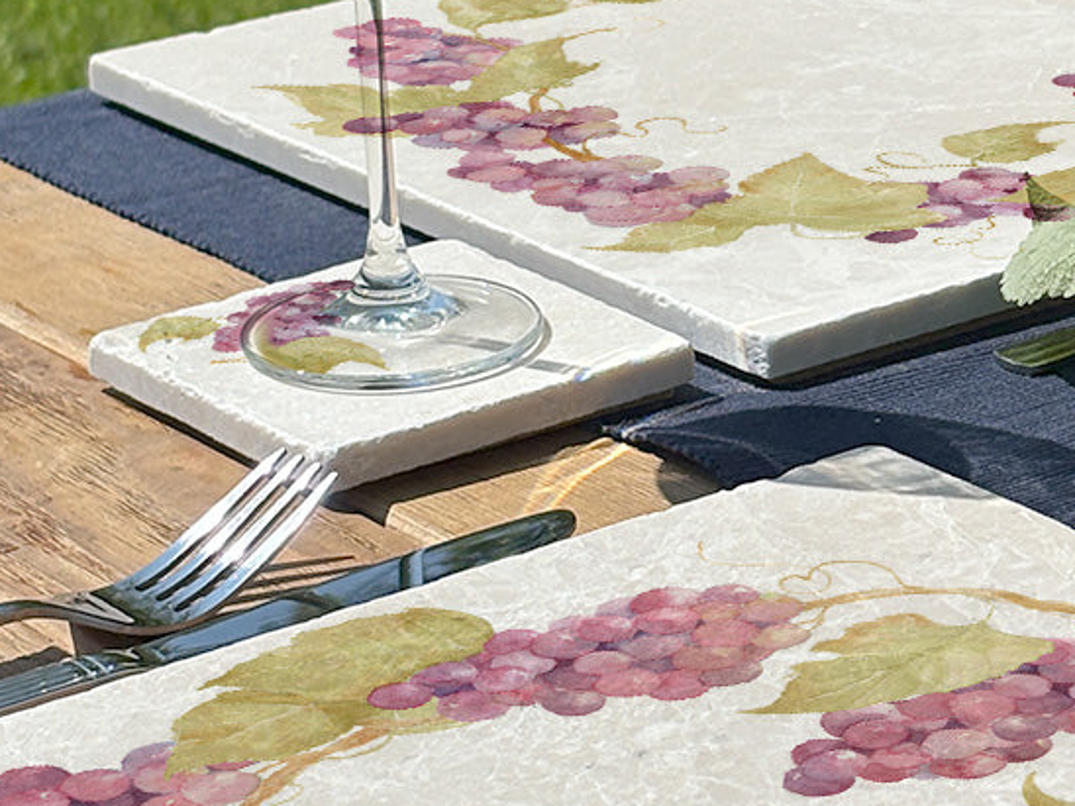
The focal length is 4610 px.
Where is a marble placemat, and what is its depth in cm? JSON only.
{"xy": [844, 106], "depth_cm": 119.5}
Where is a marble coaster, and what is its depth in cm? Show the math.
Location: (401, 418)
Opposite edges: (106, 383), (689, 371)
Size in pixels = sqrt((689 - 106)^2 + (383 - 371)^2) = 583 px
Actual size ≈ 13.2 cm
Depth = focal length * actual size / size in pixels = 4610 * 13.2 / 583 = 104.4 cm
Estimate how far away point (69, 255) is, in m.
1.145
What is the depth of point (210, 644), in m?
0.934
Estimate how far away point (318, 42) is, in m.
1.262
